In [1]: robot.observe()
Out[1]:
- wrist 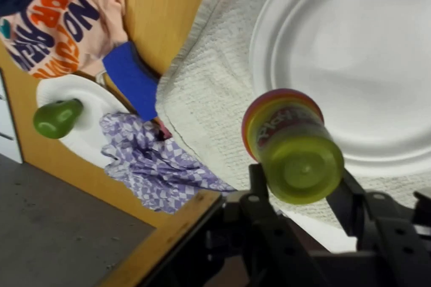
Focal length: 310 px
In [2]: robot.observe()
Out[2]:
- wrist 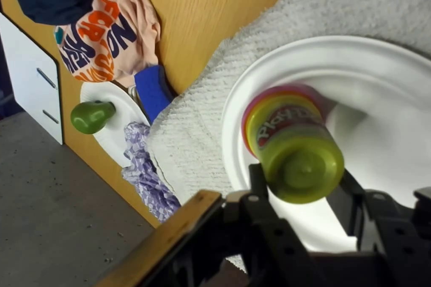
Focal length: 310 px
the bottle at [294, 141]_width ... 3.5 centimeters
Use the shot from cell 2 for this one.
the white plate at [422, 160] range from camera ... 16.8 centimeters
